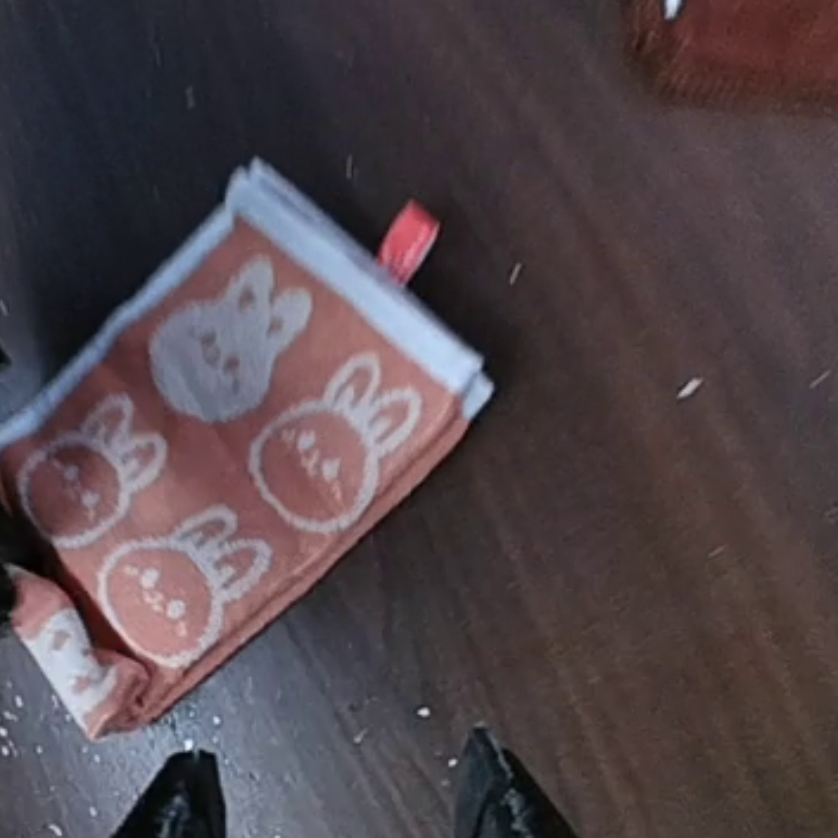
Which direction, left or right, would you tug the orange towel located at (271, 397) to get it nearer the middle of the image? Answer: Right.
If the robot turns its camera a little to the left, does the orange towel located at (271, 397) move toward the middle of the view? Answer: Yes.
